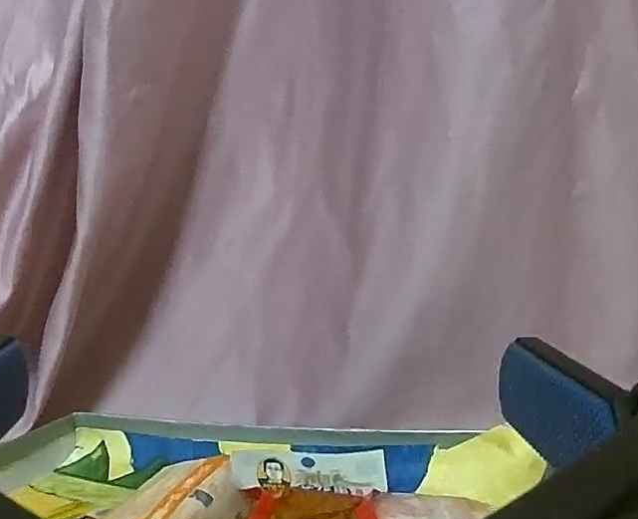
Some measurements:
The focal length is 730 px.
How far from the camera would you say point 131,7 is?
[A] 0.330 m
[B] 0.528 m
B
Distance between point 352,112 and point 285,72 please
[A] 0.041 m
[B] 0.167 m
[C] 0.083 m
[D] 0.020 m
C
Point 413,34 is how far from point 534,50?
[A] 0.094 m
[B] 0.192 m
A
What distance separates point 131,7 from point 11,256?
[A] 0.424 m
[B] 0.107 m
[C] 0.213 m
C
